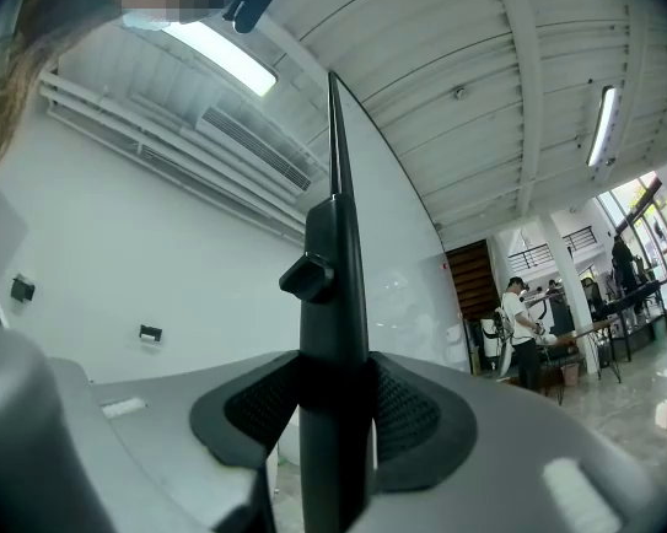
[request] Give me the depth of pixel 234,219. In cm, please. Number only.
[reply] 188
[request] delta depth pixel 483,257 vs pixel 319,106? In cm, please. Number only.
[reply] 186
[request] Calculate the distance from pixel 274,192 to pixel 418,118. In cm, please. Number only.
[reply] 153
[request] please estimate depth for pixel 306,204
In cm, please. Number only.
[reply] 229
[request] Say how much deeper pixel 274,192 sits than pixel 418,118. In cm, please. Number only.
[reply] 50
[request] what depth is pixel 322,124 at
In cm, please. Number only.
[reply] 136
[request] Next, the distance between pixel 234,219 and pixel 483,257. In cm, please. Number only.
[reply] 427
